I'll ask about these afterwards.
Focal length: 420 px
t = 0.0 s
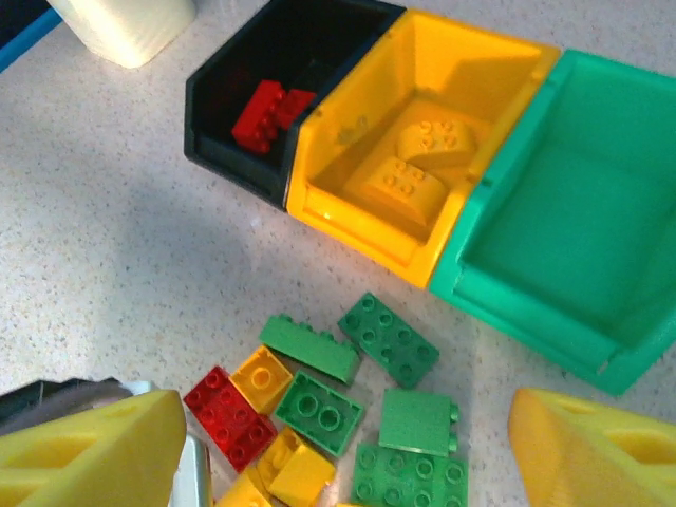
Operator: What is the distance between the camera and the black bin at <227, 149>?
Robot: 13.2 in
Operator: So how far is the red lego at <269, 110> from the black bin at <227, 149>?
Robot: 2.4 in
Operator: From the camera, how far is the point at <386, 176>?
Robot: 12.5 in
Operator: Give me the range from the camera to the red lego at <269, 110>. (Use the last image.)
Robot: 14.5 in
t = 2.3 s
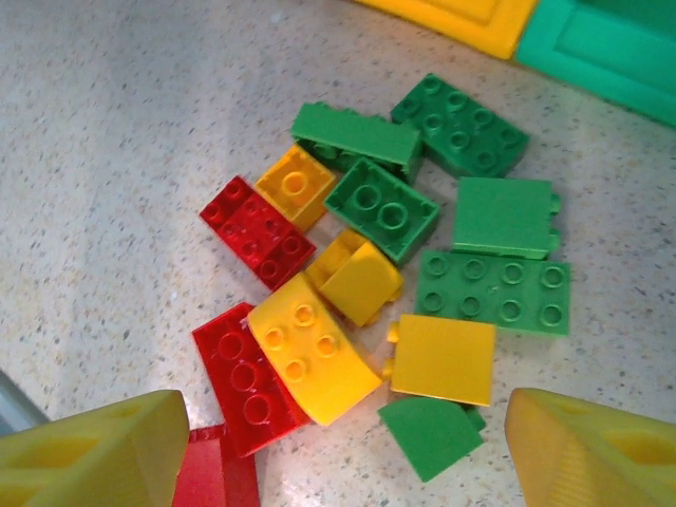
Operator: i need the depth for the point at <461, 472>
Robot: 7.1 in
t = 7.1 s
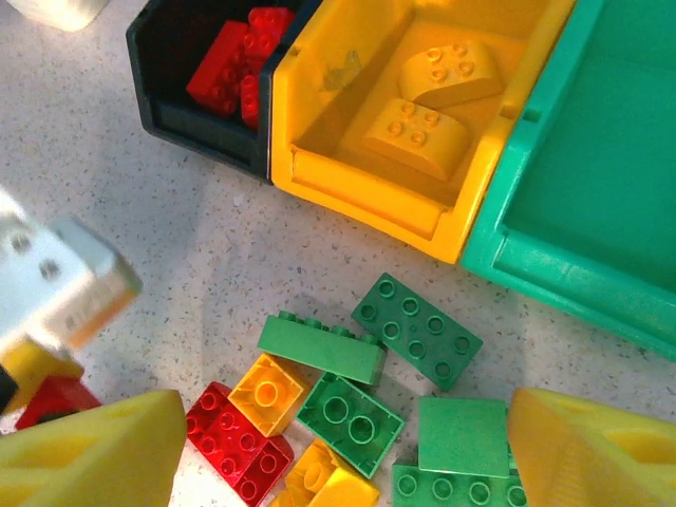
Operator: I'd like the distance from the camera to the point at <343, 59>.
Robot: 9.7 in
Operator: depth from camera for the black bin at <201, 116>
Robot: 10.5 in
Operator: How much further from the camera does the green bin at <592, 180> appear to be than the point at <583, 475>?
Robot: 6.6 in
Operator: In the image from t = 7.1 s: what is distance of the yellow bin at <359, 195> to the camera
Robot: 8.9 in
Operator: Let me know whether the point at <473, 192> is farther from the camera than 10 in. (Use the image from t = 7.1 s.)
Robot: No
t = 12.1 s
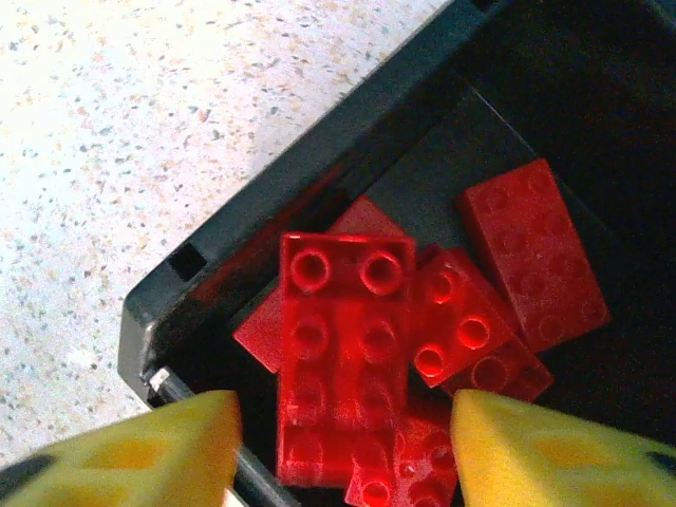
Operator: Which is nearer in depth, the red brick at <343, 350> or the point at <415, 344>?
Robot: The red brick at <343, 350>
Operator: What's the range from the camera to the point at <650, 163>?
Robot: 4.9 in
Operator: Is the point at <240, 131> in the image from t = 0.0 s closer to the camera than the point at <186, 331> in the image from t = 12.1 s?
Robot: No
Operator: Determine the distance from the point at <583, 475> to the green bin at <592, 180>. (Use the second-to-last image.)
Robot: 8.3 in
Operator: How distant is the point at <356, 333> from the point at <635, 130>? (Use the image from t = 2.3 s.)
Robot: 6.7 in
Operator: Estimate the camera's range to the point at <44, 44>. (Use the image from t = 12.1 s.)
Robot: 6.8 in
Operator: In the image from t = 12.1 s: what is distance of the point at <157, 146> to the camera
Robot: 6.8 in
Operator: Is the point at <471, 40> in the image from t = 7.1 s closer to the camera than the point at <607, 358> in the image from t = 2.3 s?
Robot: No
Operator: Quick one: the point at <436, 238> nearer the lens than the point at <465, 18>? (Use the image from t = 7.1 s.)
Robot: Yes
